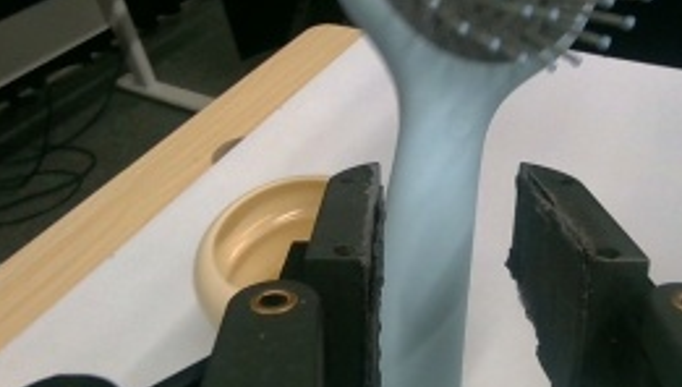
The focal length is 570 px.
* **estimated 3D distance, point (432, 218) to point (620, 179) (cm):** 37
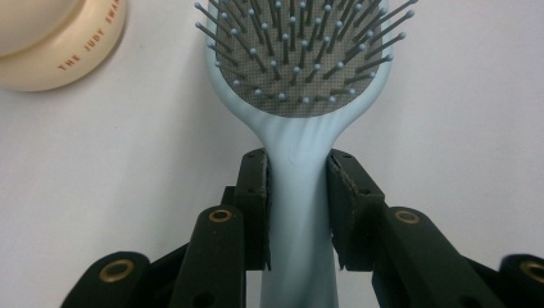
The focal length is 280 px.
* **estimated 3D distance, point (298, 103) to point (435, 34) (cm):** 13
